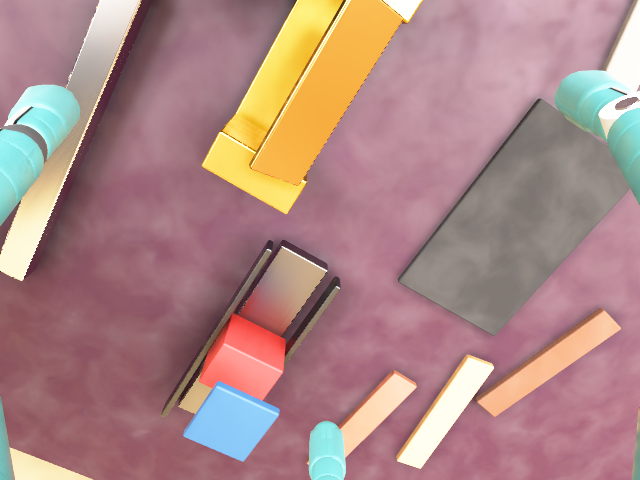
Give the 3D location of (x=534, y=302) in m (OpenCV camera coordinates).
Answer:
(0.212, 0.062, 0.479)

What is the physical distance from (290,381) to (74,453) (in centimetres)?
27.1

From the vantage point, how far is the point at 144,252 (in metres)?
0.45

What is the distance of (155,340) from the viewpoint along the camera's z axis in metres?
0.49

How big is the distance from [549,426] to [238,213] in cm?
42.1

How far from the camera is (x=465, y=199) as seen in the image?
0.43 m

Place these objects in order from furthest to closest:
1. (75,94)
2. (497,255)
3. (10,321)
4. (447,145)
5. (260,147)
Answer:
(10,321), (497,255), (447,145), (75,94), (260,147)

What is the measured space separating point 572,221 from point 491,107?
13.1 cm

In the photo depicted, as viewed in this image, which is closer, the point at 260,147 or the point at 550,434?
the point at 260,147

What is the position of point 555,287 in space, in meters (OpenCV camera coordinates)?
(0.230, 0.046, 0.472)

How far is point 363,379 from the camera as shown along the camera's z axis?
1.692 feet

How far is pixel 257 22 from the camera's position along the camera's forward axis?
0.37 meters

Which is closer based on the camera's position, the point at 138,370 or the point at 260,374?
the point at 260,374

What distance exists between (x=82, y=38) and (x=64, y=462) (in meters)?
0.47

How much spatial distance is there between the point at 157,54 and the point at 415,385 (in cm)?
39.9

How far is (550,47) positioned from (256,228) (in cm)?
28.6

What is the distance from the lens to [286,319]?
46.5 centimetres

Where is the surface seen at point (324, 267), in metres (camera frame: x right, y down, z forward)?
(0.004, 0.025, 0.446)

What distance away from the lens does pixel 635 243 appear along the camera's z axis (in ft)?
1.49

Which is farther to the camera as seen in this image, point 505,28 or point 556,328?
point 556,328

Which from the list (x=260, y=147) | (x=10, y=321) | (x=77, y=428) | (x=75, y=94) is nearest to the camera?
(x=260, y=147)

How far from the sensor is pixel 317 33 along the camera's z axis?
36.7 cm

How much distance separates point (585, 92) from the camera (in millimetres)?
137
